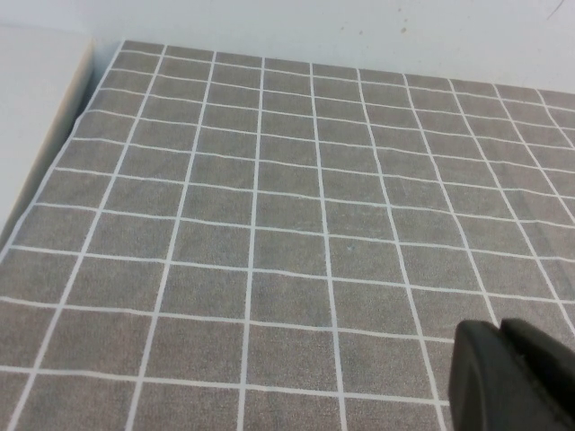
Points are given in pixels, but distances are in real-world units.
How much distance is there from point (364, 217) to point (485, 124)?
0.721ft

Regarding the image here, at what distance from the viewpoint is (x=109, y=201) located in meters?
0.370

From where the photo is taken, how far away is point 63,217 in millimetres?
351

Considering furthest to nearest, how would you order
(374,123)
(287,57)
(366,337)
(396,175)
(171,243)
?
1. (287,57)
2. (374,123)
3. (396,175)
4. (171,243)
5. (366,337)

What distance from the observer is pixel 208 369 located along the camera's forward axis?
0.283 meters

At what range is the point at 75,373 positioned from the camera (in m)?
0.271

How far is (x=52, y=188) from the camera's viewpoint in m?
0.372

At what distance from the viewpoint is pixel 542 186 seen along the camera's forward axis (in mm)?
466

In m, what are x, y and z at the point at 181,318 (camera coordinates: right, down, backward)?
(-0.058, 0.054, -0.305)

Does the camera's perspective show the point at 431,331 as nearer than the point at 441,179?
Yes

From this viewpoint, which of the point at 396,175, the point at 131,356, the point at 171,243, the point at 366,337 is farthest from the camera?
the point at 396,175

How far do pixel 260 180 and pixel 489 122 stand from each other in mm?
265

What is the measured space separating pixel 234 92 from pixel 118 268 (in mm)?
245

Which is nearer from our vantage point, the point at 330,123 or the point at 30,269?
the point at 30,269

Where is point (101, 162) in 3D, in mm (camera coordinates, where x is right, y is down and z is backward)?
(-134, -45, -402)

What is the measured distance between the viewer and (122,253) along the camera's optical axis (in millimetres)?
336

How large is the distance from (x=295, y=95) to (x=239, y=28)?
0.334ft

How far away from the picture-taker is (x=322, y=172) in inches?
17.06

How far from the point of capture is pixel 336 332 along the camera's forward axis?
0.313m

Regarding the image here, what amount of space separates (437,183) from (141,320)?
26.6cm

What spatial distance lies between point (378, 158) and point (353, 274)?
0.146m

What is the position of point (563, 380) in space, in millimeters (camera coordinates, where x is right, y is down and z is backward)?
(45, 25, -87)

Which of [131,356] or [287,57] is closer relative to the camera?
[131,356]
